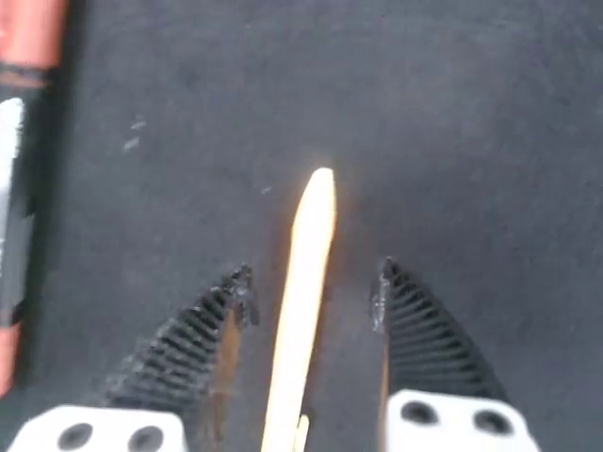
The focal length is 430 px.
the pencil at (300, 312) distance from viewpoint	0.134 m
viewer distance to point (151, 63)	0.119 m
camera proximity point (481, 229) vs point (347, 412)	point (481, 229)
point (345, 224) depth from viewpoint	0.135 m
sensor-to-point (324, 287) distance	0.142 m
